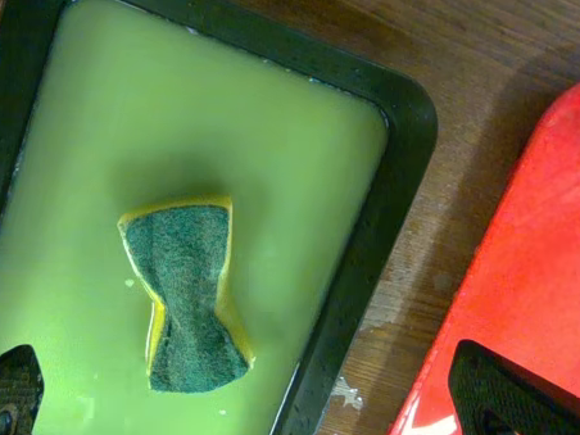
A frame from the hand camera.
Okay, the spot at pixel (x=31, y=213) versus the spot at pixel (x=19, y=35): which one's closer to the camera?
the spot at pixel (x=19, y=35)
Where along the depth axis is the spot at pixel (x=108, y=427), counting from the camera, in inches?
about 8.8 in
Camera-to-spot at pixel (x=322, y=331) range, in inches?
about 8.9 in
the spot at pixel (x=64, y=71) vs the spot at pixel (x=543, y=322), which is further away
the spot at pixel (x=543, y=322)
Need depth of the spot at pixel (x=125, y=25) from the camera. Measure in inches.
about 7.6 in
